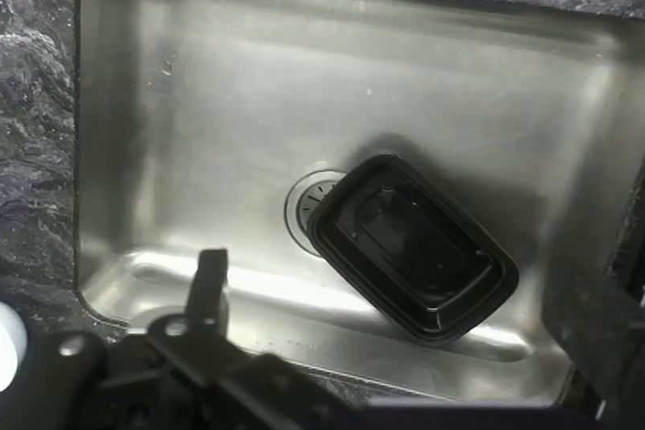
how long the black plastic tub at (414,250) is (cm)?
It's 22.5 centimeters long.
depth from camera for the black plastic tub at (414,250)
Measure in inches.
Roughly 27.7 inches.
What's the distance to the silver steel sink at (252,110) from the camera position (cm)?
Looks like 69.7 centimeters.
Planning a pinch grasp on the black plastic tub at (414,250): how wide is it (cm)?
I'd put it at 14.5 centimeters.
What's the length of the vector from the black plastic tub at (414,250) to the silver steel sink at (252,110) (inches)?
~10.1 inches
